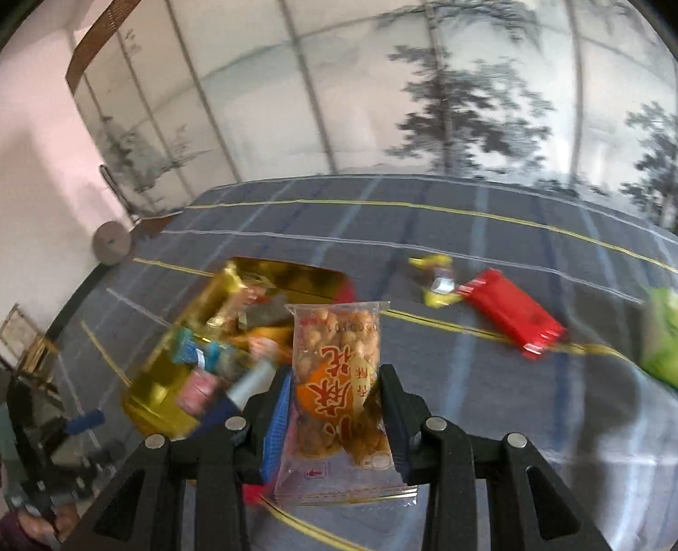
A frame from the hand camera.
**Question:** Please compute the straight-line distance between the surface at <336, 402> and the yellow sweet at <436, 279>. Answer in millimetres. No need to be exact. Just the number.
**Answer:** 212

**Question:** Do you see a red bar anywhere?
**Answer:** yes

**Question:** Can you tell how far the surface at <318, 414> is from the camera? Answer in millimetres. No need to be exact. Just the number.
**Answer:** 101

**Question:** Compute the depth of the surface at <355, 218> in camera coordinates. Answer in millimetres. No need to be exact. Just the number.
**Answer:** 436

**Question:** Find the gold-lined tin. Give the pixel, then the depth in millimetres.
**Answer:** <160, 383>, 252 mm

